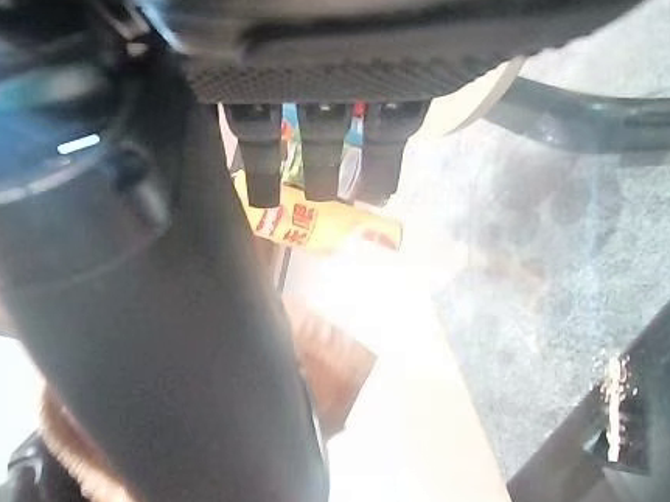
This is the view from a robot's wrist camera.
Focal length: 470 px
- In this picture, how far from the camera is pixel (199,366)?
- 0.066 meters
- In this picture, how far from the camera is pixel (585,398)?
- 0.300 meters
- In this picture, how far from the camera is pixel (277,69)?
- 0.064 meters
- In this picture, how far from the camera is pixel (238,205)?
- 0.068 meters
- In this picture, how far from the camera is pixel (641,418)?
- 0.268 meters
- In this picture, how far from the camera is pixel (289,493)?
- 0.098 meters
